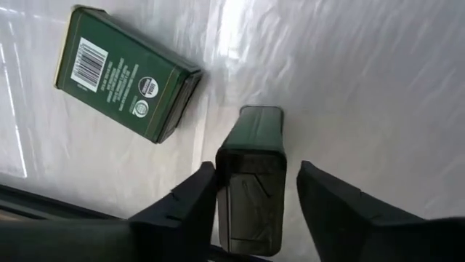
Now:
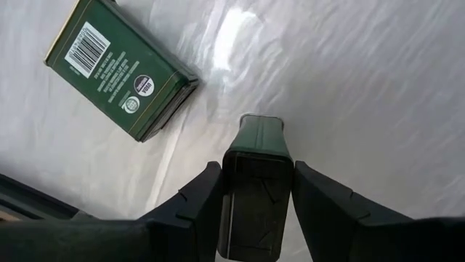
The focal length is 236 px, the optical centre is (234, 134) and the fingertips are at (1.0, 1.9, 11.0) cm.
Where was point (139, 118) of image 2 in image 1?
[151, 121]
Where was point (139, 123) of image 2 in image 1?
[152, 125]
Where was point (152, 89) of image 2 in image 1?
[157, 89]
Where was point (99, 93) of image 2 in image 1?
[109, 104]
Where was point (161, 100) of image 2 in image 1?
[168, 98]
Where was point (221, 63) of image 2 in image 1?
[220, 48]
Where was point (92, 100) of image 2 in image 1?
[105, 112]
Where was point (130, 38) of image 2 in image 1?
[125, 44]
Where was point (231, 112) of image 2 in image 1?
[241, 96]
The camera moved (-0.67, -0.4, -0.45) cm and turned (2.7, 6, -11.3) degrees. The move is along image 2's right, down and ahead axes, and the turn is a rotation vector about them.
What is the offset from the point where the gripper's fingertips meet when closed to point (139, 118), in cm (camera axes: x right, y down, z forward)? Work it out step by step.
Match in image 1: (151, 121)
Lens distortion: small
With the camera's turn undone = (151, 121) rotated by (-2.7, -6, 11.3) degrees = (126, 113)
Disparity in x = 126 - 139 = -13 px
Pixels from centre = 126 - 234 = -108 px
Depth = (focal length × move right - pixels from centre × move ahead) / disparity = (236 × (-0.67) - (-108) × (-0.45)) / (-13) = (-158.12 - 48.6) / (-13) = -206.72 / (-13) = 15.9 cm
Right of the camera = (x - centre x) × depth / focal length = (139 - 234) × 15.9 / 236 = -6.4 cm
Down from the camera = (y - centre y) × depth / focal length = (118 - 134) × 15.9 / 236 = -1.1 cm
From the fingertips = (right, down, depth) - fingertips = (-6.4, -1.1, 15.9) - (1.0, 1.9, 11.0) = (-7.4, -3.0, 4.9) cm
Between the fingers? no
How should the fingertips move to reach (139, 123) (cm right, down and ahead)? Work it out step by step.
Match in image 1: (152, 125)
Lens distortion: small
With the camera's turn undone = (152, 125) rotated by (-2.7, -6, 11.3) degrees = (126, 117)
Disparity in x = 126 - 139 = -13 px
Pixels from centre = 126 - 234 = -108 px
Depth = (focal length × move right - pixels from centre × move ahead) / disparity = (236 × (-0.67) - (-108) × (-0.45)) / (-13) = (-158.12 - 48.6) / (-13) = -206.72 / (-13) = 15.9 cm
Right of the camera = (x - centre x) × depth / focal length = (139 - 234) × 15.9 / 236 = -6.4 cm
Down from the camera = (y - centre y) × depth / focal length = (123 - 134) × 15.9 / 236 = -0.7 cm
From the fingertips = (right, down, depth) - fingertips = (-6.4, -0.7, 15.9) - (1.0, 1.9, 11.0) = (-7.4, -2.6, 4.9) cm
Between the fingers? no
